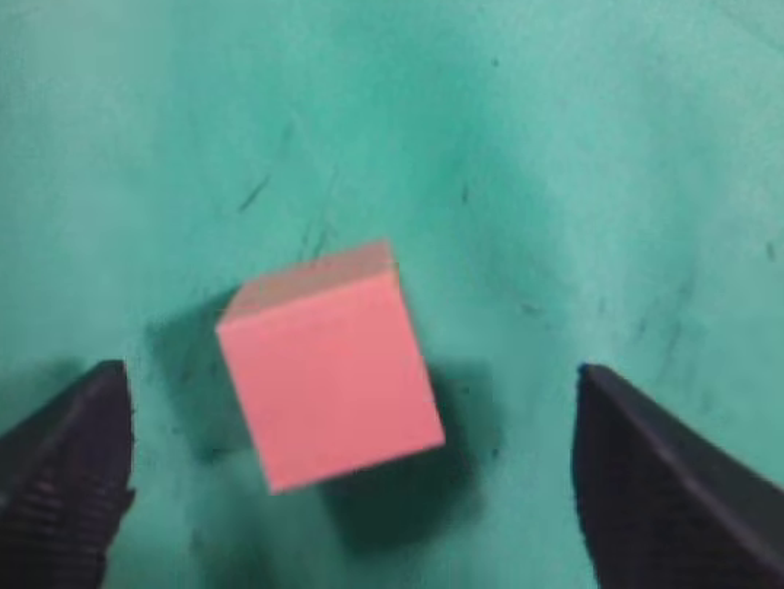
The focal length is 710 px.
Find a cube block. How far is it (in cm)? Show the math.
Location: (332, 369)
Edge pixels: (235, 395), (417, 341)
Size in the image = sqrt((417 - 235)**2 + (395 - 341)**2) = 190 px
True size ~ 3.0 cm
Distance = focal length * true size / size in the image = 710 * 3.0 / 190 = 11.2 cm
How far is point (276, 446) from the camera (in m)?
0.114
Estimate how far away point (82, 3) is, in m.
0.137
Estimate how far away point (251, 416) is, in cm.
11.4
